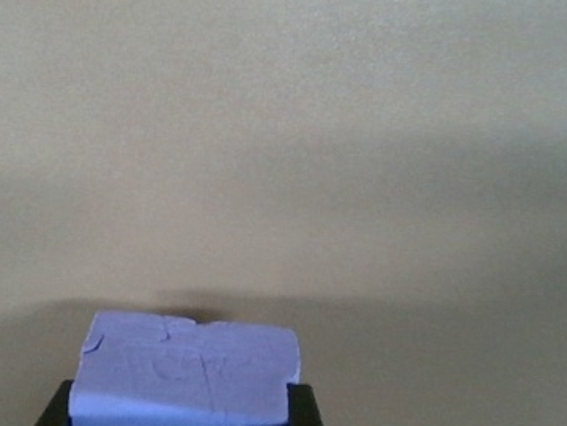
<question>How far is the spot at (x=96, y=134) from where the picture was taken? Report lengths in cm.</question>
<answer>20.7 cm.</answer>
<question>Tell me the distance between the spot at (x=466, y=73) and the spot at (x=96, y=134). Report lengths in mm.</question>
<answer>138 mm.</answer>
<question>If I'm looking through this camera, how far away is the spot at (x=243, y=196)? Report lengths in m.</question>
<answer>0.222 m.</answer>
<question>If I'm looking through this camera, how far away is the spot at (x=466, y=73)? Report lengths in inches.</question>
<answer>9.2 in.</answer>
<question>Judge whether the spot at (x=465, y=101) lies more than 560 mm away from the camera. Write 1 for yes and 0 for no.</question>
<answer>0</answer>
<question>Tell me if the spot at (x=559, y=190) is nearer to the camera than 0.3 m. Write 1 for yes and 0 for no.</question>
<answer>1</answer>
